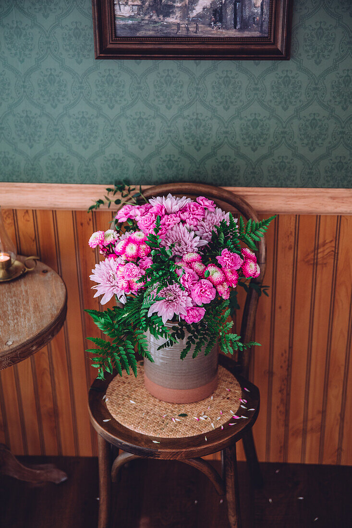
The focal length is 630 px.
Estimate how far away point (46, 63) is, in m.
1.655
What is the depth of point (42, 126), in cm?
171.0
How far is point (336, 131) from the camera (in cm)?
166.6
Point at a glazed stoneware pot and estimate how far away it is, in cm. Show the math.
Location: (179, 371)
Edge pixels: (144, 361), (216, 383)
Size in the image = sqrt((216 - 144)**2 + (383 - 361)**2) = 75 px
Actual size ~ 17.9 cm
Depth = focal length * actual size / size in the image = 630 * 17.9 / 75 = 150.4 cm
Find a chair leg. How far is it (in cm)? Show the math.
Location: (252, 459)
Edge pixels: (246, 431), (258, 487)
Size in the image = sqrt((258 - 246)**2 + (487 - 431)**2) = 57 px
Actual size ~ 16.6 cm
Depth = focal length * actual size / size in the image = 630 * 16.6 / 57 = 183.5 cm
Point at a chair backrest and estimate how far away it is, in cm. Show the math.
Location: (246, 212)
Edge pixels: (200, 184), (248, 373)
Size in the image = sqrt((248 - 200)**2 + (373 - 184)**2) = 195 px
Actual size ~ 50.6 cm
Depth = focal length * actual size / size in the image = 630 * 50.6 / 195 = 163.5 cm
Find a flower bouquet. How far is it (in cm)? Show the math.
Location: (172, 291)
Edge pixels: (150, 390), (190, 199)
Size in the image = sqrt((190 - 150)**2 + (390 - 199)**2) = 195 px
Actual size ~ 42.3 cm
Depth = focal length * actual size / size in the image = 630 * 42.3 / 195 = 136.7 cm
